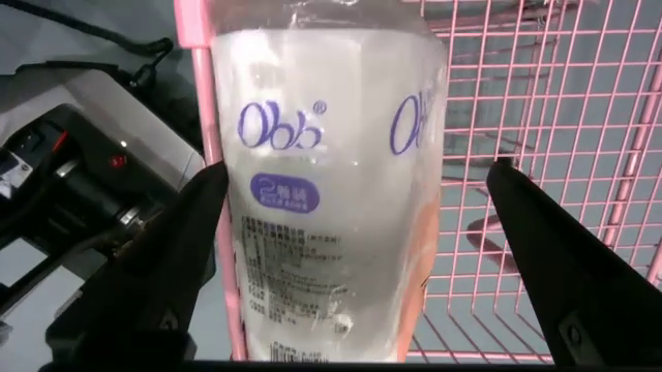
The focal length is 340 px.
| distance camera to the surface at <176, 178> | 646 millimetres |
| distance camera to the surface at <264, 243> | 119 millimetres |
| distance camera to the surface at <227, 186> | 127 millimetres |
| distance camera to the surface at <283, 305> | 126 millimetres |
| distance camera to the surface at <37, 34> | 766 millimetres |
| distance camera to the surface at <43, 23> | 755 millimetres |
